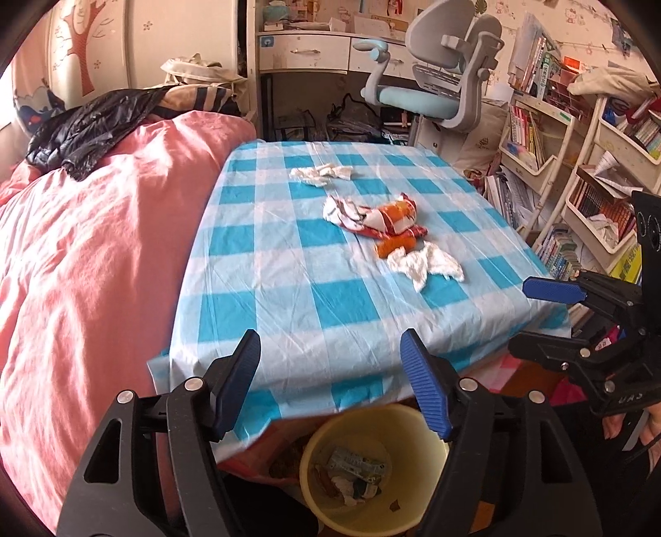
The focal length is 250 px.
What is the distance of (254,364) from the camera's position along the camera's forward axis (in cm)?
10.6

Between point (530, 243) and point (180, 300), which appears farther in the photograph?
point (530, 243)

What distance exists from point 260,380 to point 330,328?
0.252ft

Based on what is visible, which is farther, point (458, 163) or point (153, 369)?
point (458, 163)

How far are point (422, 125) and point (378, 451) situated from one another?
4.786 feet

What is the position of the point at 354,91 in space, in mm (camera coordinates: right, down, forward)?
(168, -1186, 1400)

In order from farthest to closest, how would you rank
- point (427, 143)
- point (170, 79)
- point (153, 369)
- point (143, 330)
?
1. point (427, 143)
2. point (170, 79)
3. point (143, 330)
4. point (153, 369)

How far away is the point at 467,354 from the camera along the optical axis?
245 millimetres

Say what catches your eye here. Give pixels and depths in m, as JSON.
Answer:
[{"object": "tabletop", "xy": [288, 289], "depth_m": 0.248}, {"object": "bin", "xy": [372, 471], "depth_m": 0.402}]

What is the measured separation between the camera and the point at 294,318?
0.732ft

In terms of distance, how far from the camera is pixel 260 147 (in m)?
0.508

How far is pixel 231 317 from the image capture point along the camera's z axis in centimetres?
21.9

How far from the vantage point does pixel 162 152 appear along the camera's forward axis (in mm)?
378

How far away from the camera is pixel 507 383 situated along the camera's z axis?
1.208 ft

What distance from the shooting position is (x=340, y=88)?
54.17 inches

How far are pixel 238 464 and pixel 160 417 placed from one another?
0.732 feet

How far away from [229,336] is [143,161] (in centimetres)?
40.4

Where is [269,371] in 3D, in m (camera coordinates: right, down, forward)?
(-0.050, 0.085, 0.196)
